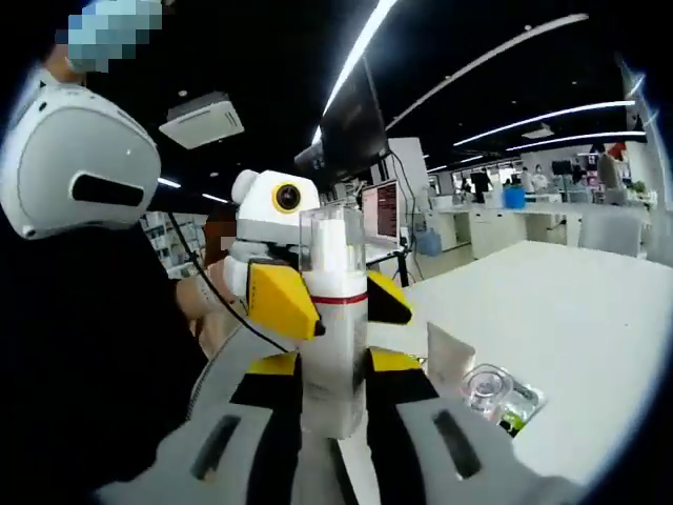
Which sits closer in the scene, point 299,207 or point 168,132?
point 299,207

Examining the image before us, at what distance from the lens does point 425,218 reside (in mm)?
3782

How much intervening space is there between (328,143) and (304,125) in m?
2.77

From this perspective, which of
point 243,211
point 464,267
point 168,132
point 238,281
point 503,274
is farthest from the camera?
point 168,132

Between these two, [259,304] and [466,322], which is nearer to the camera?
[259,304]

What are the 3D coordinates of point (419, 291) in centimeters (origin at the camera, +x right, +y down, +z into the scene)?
(27.1, 12.7, 66.5)

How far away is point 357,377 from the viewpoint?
0.314ft

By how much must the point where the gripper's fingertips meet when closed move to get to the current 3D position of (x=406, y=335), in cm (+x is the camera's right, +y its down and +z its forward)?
(15.2, 13.2, 33.1)

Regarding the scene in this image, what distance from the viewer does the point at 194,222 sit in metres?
4.16

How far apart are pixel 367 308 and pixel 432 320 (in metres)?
0.46

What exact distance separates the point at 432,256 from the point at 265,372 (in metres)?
3.80

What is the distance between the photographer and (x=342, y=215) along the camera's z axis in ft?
0.31

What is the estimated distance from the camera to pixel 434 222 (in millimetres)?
3560

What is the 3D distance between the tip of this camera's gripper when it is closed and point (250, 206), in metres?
0.13

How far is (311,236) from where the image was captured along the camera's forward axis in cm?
9.7

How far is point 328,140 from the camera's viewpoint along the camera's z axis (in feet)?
3.25

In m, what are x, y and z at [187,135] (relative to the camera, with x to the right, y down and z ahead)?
(-1.962, -1.566, 2.182)

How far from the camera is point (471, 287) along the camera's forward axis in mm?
583

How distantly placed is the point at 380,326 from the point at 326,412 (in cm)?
46.3

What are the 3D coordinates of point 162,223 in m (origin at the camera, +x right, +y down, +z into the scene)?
(-3.669, -0.609, 3.666)

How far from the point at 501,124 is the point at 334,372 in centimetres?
560.7

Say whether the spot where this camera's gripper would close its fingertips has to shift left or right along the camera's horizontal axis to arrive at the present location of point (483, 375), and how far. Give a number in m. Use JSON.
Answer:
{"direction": "right", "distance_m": 0.096}

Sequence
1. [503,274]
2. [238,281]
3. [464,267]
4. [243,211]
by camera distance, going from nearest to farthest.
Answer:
[238,281]
[243,211]
[503,274]
[464,267]

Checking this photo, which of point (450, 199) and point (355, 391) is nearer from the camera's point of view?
point (355, 391)

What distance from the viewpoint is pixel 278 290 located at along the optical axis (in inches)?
3.21

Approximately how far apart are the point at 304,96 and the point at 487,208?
2879 mm

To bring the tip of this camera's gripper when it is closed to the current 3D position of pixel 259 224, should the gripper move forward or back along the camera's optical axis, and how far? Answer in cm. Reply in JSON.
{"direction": "forward", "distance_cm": 4.4}
